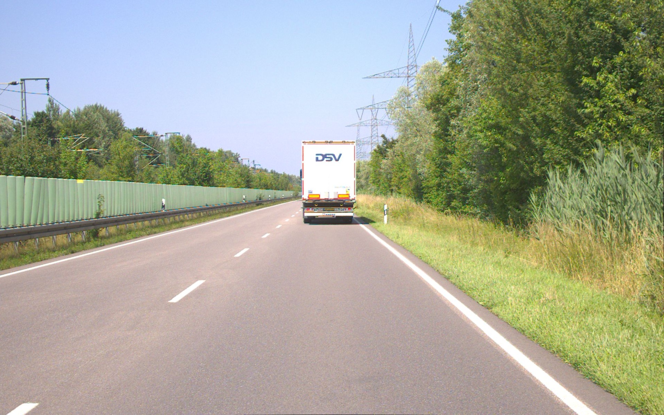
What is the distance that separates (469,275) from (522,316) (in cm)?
626

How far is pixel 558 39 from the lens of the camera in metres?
37.1

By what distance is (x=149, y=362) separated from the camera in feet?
34.1

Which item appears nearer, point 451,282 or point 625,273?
point 625,273

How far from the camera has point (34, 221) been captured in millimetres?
29084

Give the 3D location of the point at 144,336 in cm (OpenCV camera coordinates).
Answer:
(-194, 138, 1236)

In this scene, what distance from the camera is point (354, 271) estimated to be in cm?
2189

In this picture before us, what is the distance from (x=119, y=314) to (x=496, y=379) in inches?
251

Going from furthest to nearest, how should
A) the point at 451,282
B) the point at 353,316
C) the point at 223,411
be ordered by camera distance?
1. the point at 451,282
2. the point at 353,316
3. the point at 223,411

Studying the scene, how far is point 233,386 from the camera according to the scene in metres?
9.05

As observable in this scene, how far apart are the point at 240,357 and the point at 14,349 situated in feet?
7.58

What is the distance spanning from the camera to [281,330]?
42.0ft

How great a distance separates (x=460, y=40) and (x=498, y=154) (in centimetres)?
509

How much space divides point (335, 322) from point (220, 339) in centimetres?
177

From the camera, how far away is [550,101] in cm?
3573

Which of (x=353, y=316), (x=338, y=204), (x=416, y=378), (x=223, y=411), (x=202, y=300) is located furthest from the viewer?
(x=338, y=204)

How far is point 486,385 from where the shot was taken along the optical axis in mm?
9261

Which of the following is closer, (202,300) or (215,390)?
(215,390)

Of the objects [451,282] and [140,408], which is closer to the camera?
[140,408]

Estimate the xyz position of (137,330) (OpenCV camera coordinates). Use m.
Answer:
(-2.08, 1.37, 12.82)

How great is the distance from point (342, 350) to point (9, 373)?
10.1 feet

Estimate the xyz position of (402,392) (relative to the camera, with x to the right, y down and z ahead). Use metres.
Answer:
(0.55, 1.42, 8.98)

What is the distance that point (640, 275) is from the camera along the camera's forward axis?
16.1m
